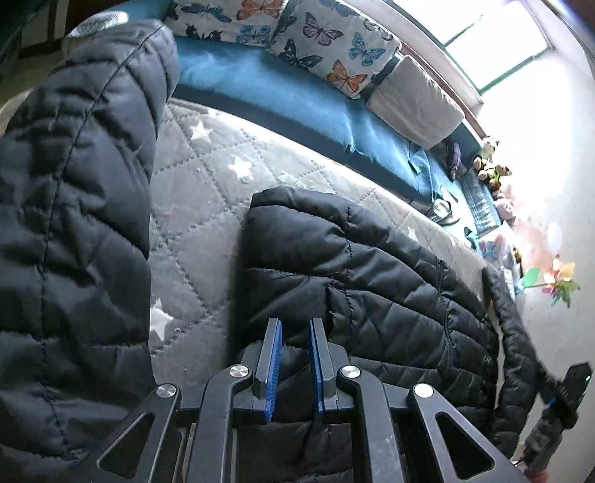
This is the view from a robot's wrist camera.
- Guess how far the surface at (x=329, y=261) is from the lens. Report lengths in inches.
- Estimated at 6.1 inches.
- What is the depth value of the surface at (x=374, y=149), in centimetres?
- It's roughly 101.8 centimetres from the lens.
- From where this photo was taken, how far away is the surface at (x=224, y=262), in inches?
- Maybe 6.0 inches.
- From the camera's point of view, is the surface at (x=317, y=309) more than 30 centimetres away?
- No.
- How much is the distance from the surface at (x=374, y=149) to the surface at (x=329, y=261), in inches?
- Straight line: 40.5 inches.
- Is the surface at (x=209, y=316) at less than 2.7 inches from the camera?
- No.
